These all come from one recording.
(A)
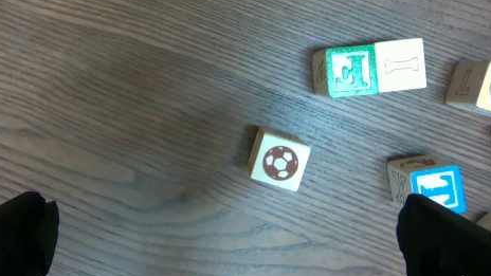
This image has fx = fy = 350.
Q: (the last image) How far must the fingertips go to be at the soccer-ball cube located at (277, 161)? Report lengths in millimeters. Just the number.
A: 123
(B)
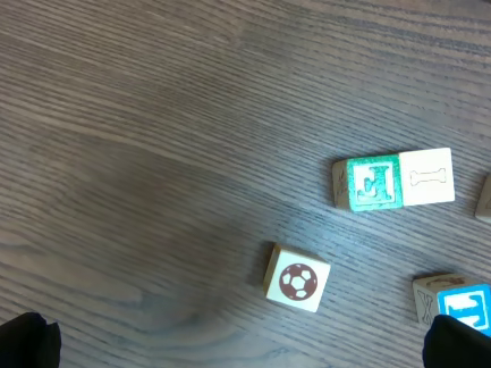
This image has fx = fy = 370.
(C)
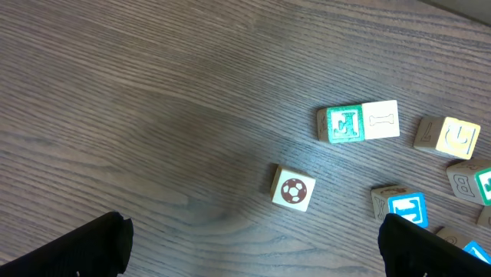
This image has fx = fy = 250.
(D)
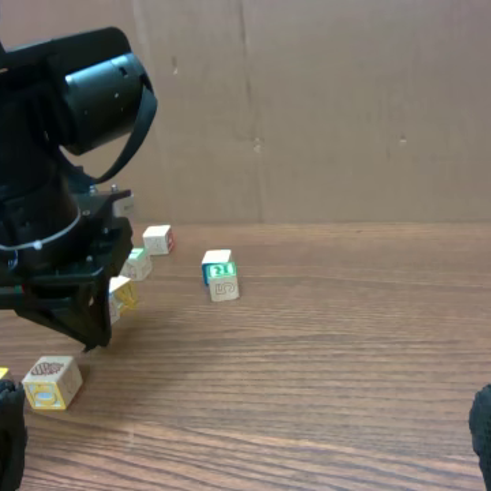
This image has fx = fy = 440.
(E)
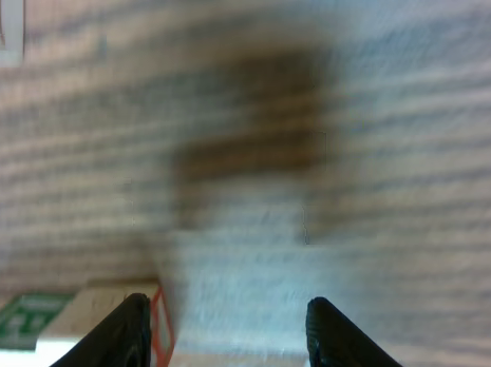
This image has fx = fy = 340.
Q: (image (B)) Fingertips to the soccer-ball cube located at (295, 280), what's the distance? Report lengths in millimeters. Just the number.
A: 123
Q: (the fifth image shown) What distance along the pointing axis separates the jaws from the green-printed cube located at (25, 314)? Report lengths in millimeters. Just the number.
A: 20
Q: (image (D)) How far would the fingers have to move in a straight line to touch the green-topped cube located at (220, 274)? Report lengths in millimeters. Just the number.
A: 378
